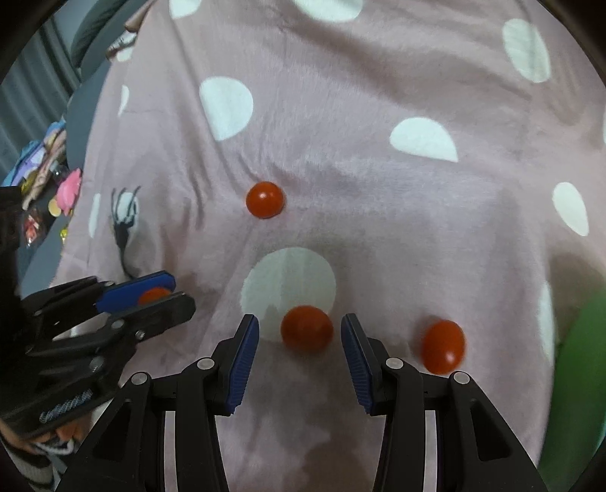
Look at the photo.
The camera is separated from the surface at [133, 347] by 8.8 cm.
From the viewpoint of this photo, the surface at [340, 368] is 12.2 cm away.
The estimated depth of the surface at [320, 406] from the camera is 11.2 cm.
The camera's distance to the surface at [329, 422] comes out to 10.5 cm.
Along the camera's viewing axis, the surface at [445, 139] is 17.1 cm out.
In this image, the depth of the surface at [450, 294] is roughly 12.2 cm.
